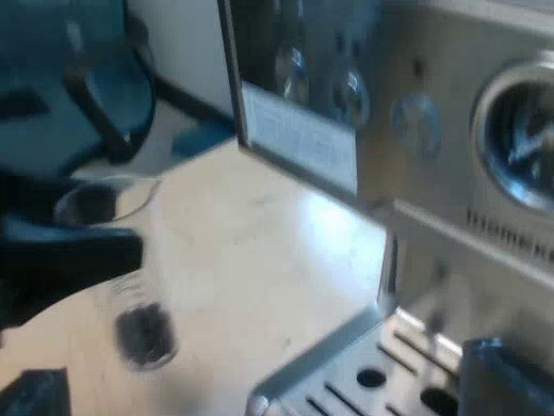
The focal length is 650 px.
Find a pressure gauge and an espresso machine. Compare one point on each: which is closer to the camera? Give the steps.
Pressure gauge: at (530, 126), depth ≈ 18.2 cm
Espresso machine: at (430, 106), depth ≈ 20.6 cm
Compare the depths: 18.2 < 20.6
Answer: pressure gauge
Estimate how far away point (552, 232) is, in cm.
18.9
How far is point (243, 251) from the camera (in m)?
0.62
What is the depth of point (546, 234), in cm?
19.1
